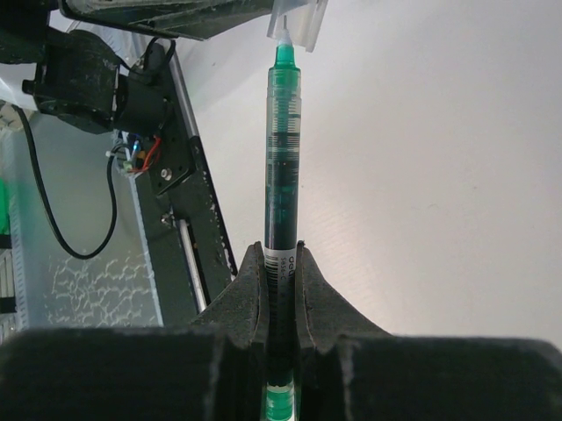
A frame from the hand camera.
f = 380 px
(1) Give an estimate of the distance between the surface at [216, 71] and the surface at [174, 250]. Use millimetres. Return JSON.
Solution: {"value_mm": 212}
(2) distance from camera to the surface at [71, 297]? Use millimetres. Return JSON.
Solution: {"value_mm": 563}
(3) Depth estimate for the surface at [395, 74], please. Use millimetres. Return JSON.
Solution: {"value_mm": 309}
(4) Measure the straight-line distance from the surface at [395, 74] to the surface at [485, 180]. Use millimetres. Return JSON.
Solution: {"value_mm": 114}
